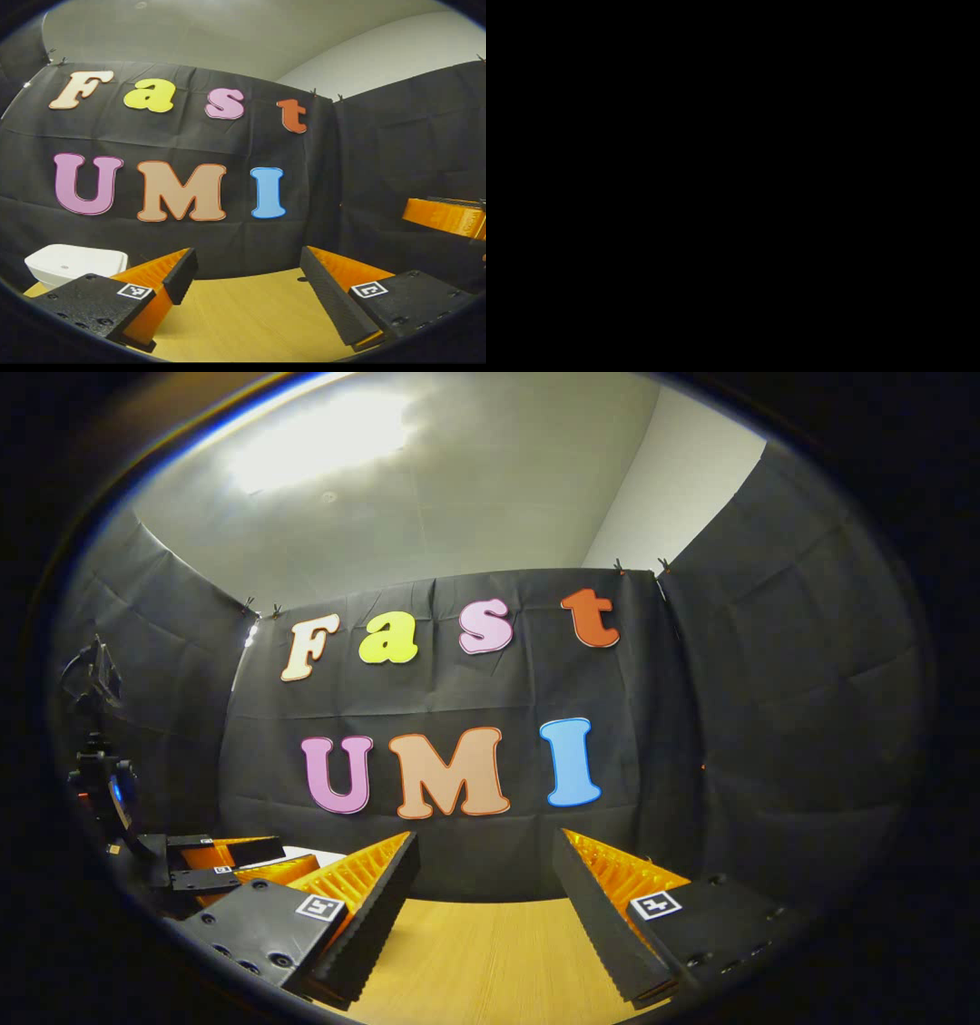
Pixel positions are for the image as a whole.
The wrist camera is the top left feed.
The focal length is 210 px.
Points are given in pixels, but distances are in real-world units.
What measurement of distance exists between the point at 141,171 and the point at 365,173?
37.95 inches

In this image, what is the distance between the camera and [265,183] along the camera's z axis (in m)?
0.863

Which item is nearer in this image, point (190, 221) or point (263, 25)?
point (190, 221)

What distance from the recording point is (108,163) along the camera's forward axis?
66.9 cm

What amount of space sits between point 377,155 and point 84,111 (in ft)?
4.394

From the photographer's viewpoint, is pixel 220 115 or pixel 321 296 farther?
pixel 220 115

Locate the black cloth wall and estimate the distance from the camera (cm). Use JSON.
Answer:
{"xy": [373, 151], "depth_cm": 79.5}

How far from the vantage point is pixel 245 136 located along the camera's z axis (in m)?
0.896

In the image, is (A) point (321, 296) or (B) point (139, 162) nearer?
(A) point (321, 296)

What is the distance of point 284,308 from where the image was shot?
55.7 centimetres

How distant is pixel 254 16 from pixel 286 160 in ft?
5.561

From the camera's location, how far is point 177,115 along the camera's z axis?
810 millimetres

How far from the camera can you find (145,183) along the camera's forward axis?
71.8cm

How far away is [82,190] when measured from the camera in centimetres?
61.8

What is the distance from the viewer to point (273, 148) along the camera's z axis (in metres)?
0.926

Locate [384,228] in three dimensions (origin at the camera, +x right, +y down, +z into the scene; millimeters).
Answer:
(610, 245, 711)

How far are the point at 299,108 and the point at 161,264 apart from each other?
1.101 m

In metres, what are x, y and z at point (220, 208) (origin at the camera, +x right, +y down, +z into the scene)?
(-0.091, 0.119, 0.810)

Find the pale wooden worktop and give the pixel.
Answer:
[250,326]
